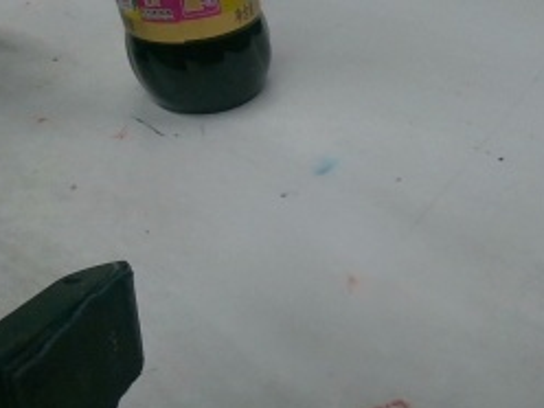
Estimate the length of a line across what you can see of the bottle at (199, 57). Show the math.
Physical size ≈ 6.4 cm
Opposite edges: (128, 57), (270, 57)
Apparent size = 270 - 128 = 142 px
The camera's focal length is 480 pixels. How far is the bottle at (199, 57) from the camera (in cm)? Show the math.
Depth = focal length × physical size / apparent size = 480 × 6.4 / 142 = 21.6 cm
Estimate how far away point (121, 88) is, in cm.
24.1
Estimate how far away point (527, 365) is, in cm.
13.7
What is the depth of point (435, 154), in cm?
20.2
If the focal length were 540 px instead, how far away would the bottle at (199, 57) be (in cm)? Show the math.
Depth = focal length × physical size / apparent size = 540 × 6.4 / 142 = 24.3 cm
